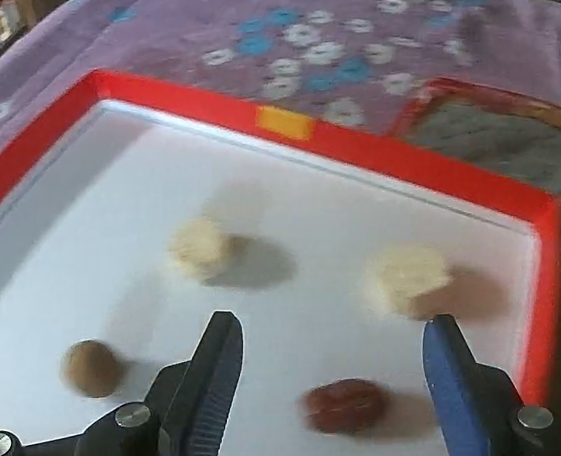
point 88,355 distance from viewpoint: 159 mm.
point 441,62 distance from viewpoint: 293 mm.
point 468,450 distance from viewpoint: 75 mm.
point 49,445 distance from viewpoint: 77 mm.
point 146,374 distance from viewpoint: 170 mm.
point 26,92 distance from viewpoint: 288 mm.
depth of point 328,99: 274 mm.
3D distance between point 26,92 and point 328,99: 207 mm.
